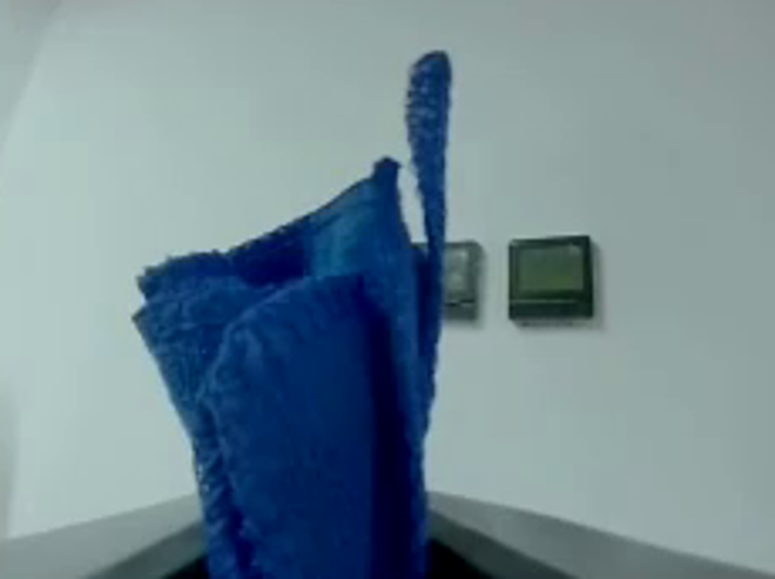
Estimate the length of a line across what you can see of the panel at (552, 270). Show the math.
True span ≈ 8.6 cm
Edges: (552, 237), (552, 321)
Span in the image = 321 - 237 = 84 px
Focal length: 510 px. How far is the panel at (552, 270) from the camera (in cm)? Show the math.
Distance = focal length · true span / span in the image = 510 · 8.6 / 84 = 52.2 cm
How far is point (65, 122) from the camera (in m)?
1.139
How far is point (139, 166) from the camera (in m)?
0.917
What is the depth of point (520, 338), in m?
0.502
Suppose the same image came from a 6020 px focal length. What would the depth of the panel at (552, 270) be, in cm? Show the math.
Distance = focal length · true span / span in the image = 6020 · 8.6 / 84 = 616.3 cm
